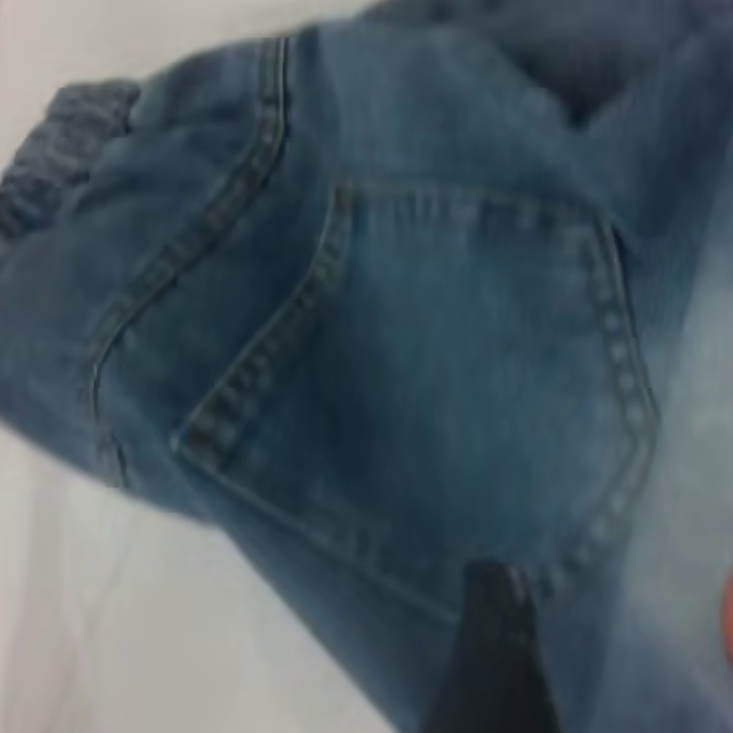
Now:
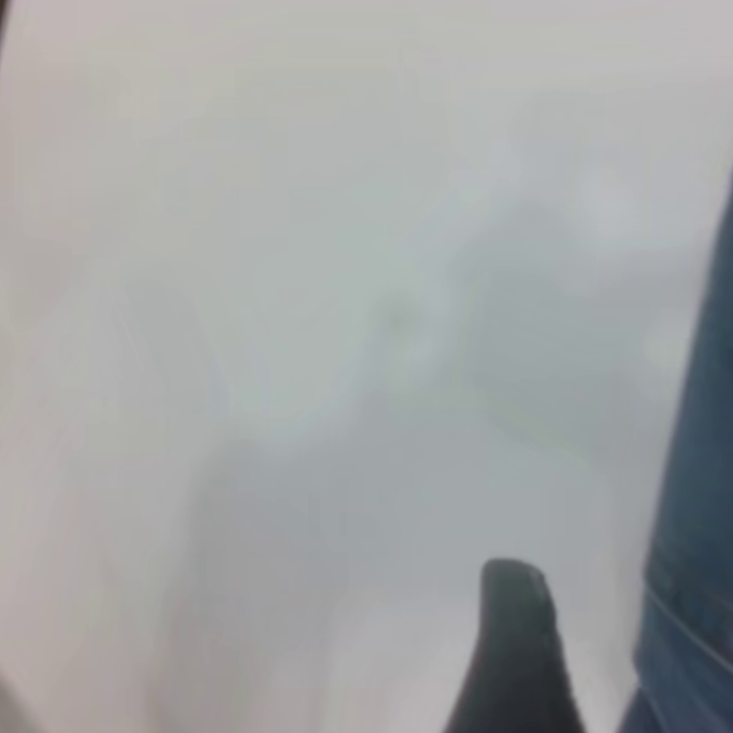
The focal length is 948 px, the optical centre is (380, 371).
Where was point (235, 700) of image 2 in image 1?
out of view
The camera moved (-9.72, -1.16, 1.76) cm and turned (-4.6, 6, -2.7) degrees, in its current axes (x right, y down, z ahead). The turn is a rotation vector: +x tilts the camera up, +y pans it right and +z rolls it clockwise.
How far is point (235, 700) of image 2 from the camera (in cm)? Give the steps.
Match in image 1: out of view, so can't triangulate
Depth ≈ 40.2 cm
